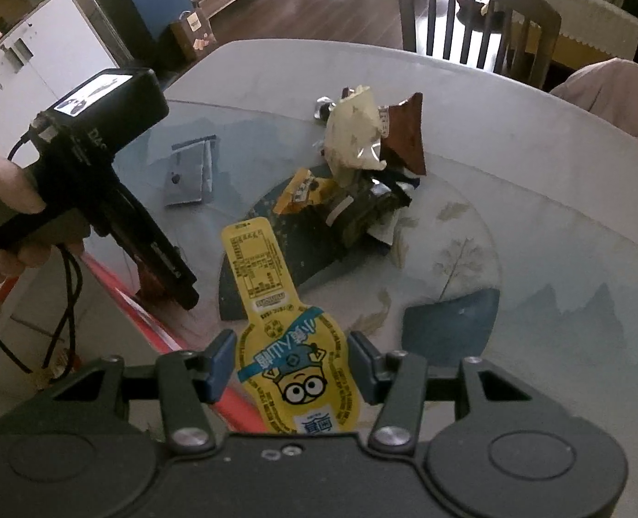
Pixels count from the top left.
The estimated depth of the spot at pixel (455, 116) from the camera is 34.3 centimetres.
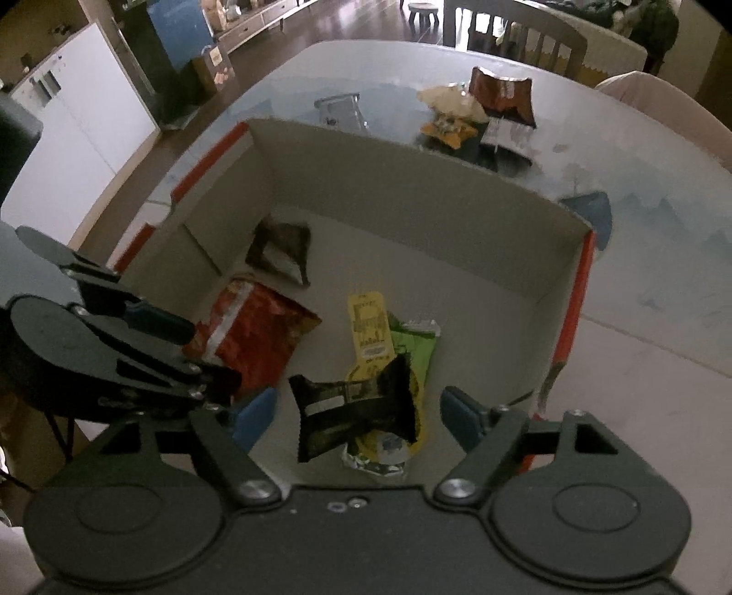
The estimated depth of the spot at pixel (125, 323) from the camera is 15.7 centimetres.
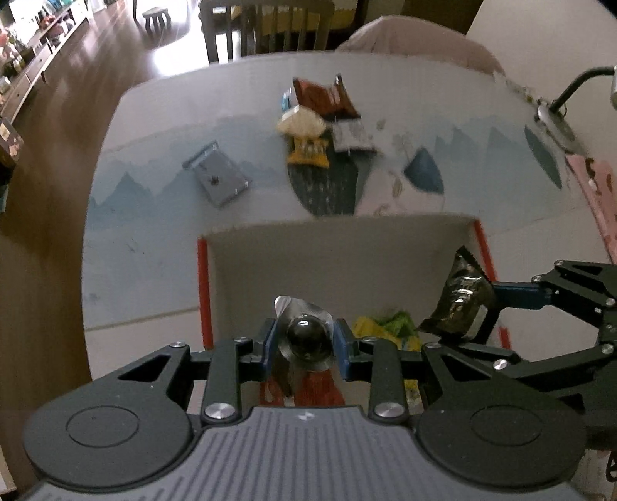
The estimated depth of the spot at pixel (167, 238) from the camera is 34.0 centimetres.
